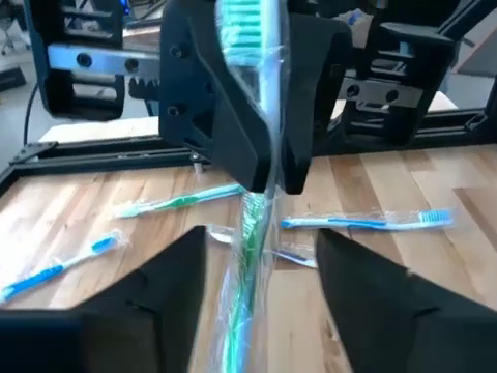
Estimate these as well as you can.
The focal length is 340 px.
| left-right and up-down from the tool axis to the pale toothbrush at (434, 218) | right: 205mm, down: 96mm |
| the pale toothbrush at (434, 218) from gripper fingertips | 323mm |
